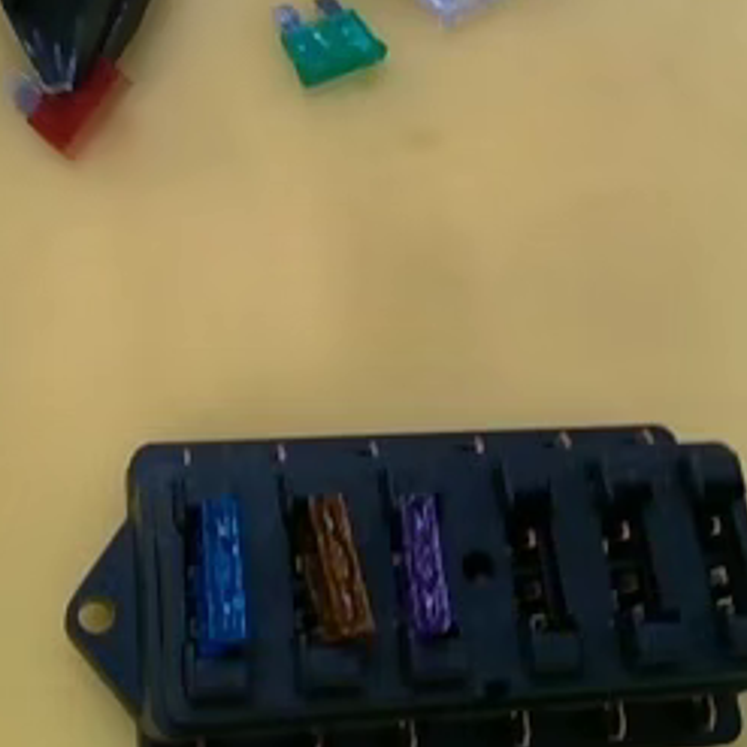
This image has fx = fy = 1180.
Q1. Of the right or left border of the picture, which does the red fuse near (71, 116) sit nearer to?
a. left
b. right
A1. a.

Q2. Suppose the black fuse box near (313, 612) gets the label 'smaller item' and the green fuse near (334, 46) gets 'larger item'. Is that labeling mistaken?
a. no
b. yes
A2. b.

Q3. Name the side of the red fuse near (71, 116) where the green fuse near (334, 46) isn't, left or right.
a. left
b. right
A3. a.

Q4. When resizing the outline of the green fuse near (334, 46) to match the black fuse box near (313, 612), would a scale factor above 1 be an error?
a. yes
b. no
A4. b.

